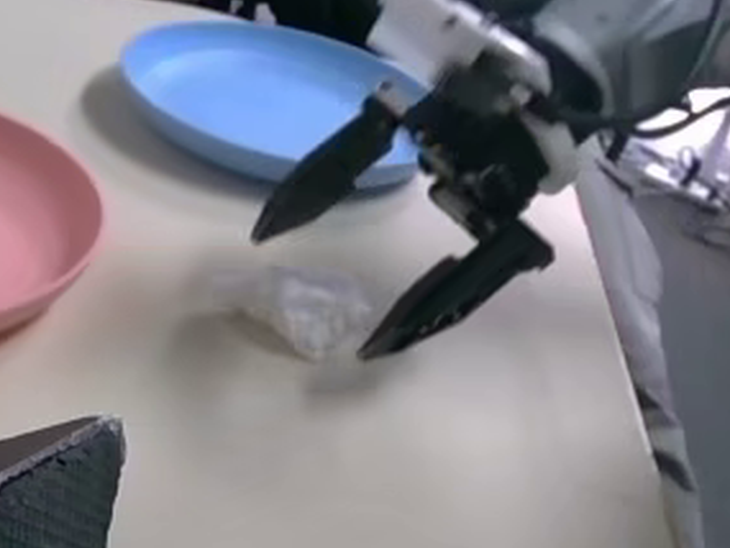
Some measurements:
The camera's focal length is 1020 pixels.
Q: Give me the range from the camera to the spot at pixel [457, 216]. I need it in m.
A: Close to 0.41 meters.
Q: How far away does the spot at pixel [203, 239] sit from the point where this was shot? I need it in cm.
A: The spot at pixel [203, 239] sits about 46 centimeters away.
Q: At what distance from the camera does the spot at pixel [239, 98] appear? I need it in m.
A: The depth is 0.59 meters.
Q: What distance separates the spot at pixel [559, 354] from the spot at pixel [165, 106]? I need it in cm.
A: Best guess: 26 centimeters.
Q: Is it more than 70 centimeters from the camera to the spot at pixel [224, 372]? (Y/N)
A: N
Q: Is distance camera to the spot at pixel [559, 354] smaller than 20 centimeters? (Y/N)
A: N
